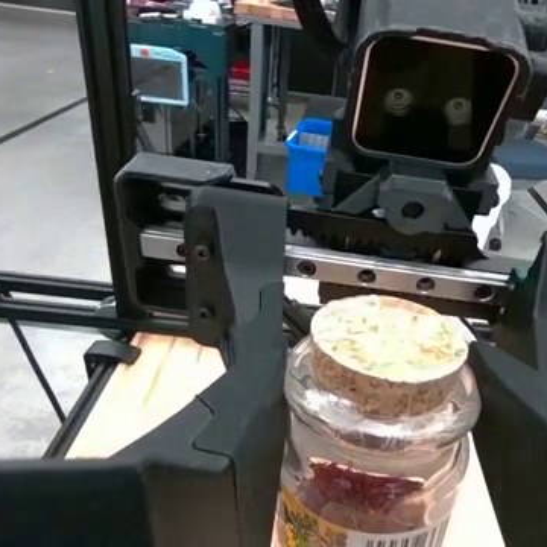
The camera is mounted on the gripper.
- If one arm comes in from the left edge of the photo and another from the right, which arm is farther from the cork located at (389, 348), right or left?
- Left.
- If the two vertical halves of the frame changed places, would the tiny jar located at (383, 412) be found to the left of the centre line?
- Yes.
